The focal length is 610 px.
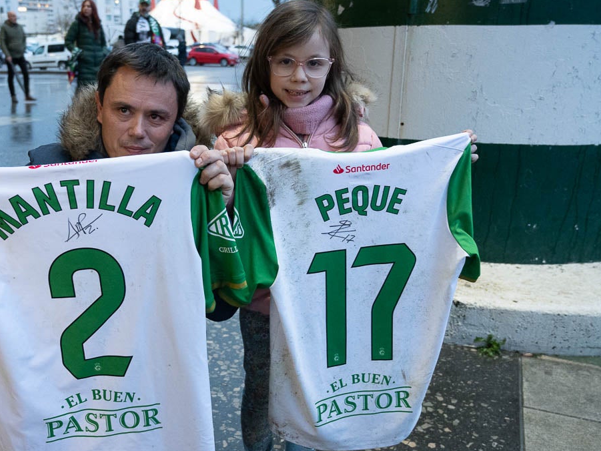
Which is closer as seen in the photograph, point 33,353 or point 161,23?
point 33,353

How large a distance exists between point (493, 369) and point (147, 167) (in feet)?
7.18

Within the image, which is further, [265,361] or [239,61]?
[239,61]

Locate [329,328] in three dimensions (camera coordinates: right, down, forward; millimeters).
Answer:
(86, 314, 1875)

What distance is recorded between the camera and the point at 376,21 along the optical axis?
11.5ft

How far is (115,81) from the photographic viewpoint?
1.82 metres

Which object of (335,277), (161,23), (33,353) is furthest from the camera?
(161,23)

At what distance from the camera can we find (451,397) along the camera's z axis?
2825mm

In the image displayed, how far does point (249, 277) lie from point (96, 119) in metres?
0.76

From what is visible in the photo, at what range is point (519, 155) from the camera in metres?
3.44

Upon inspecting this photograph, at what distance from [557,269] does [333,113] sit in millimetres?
2105

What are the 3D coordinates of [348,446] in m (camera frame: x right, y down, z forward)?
(0.15, 0.70, 1.96)

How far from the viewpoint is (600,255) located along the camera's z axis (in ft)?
12.1

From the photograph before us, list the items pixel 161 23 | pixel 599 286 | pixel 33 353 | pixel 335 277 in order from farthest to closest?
pixel 161 23
pixel 599 286
pixel 335 277
pixel 33 353

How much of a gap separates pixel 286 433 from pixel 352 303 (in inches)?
17.9

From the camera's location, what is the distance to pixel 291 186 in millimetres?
1772

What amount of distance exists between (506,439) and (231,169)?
1680 mm

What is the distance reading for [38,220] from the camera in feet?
5.03

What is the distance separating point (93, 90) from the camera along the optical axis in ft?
6.66

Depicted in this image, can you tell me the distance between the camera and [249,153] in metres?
1.69

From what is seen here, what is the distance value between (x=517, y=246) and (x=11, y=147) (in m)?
6.47

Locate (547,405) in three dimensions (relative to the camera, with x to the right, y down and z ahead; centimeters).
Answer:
(108, 79, 281)
